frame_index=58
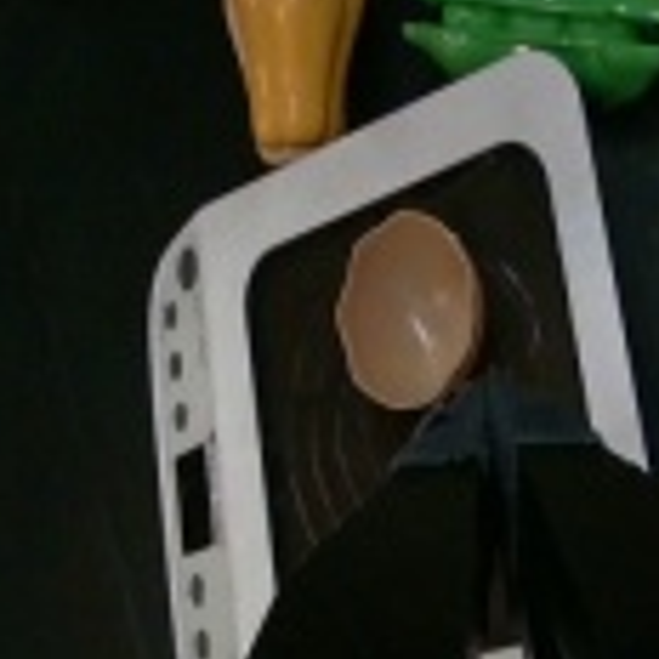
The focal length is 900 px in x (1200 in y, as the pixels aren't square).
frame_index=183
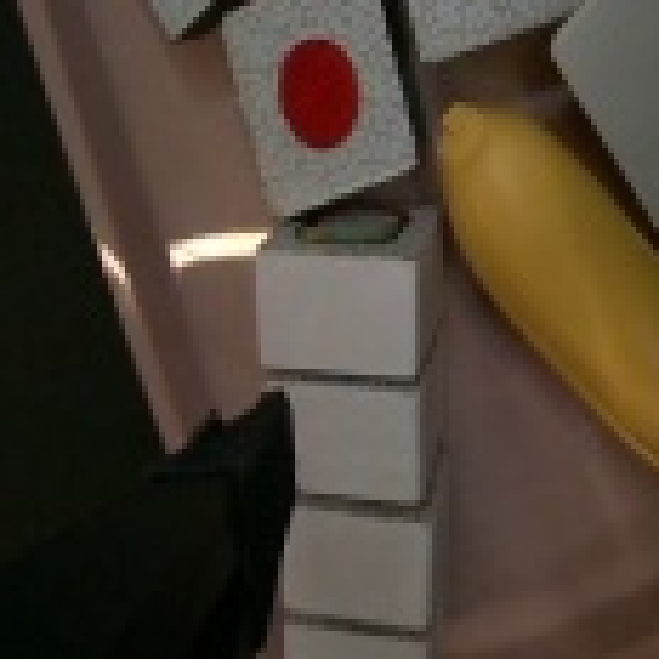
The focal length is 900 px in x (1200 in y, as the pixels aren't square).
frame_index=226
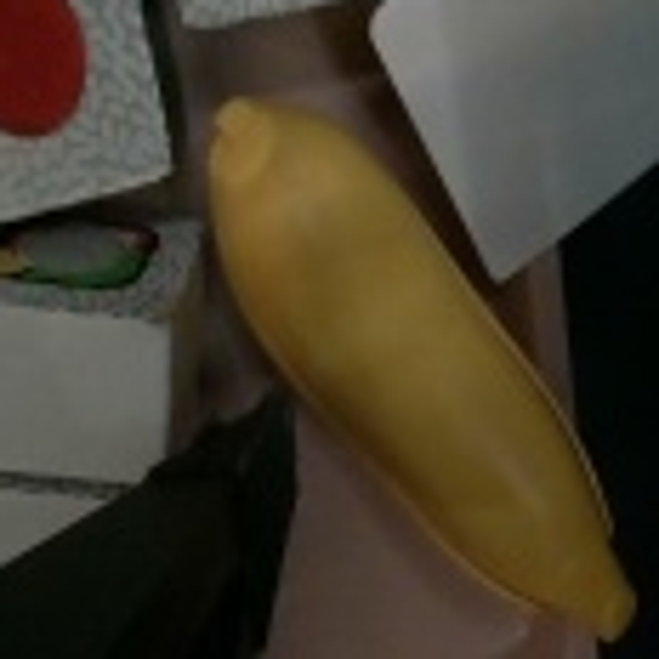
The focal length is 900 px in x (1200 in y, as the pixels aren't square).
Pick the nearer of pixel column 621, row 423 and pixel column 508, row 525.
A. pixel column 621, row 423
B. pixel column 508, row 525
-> B
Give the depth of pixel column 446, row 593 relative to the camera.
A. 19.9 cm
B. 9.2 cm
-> A
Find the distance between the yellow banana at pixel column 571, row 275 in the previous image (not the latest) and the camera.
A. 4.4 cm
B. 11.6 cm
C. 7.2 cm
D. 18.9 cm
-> D
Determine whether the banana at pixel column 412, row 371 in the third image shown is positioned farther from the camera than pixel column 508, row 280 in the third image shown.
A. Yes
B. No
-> B
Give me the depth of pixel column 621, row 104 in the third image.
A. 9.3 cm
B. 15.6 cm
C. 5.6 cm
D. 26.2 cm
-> B
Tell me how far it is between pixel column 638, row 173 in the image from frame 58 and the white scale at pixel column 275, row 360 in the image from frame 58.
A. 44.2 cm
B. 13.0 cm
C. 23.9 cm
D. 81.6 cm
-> B
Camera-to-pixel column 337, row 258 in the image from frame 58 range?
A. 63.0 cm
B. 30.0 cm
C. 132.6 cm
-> B
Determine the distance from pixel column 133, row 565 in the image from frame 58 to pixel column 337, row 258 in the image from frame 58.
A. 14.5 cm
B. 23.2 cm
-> A
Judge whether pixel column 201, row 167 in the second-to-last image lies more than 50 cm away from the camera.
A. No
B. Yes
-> A
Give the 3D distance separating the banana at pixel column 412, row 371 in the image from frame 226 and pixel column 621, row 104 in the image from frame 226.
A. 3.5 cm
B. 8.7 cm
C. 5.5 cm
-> C
